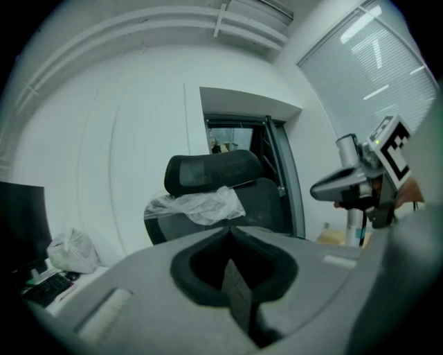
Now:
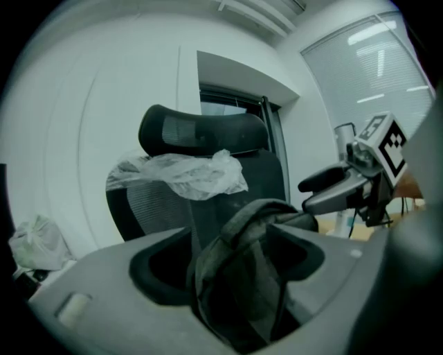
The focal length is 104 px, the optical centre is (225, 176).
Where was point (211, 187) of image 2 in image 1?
[215, 215]
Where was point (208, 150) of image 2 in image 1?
[213, 185]
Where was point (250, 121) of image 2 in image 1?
[245, 157]
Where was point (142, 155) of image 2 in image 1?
[167, 194]
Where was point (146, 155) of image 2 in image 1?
[169, 194]
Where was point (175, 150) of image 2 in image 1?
[190, 191]
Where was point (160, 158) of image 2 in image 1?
[180, 198]
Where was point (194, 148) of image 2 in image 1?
[203, 185]
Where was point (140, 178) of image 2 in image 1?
[168, 212]
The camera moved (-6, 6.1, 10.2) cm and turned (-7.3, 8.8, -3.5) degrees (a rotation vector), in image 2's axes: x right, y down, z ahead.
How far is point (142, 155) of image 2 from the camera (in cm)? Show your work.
Same point in image 1: (167, 194)
Lens distortion: too large to triangulate
Depth by eye ~ 20.6 cm
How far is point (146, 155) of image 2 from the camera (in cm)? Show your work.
Same point in image 1: (169, 194)
Lens distortion: too large to triangulate
Depth by eye ~ 21.0 cm
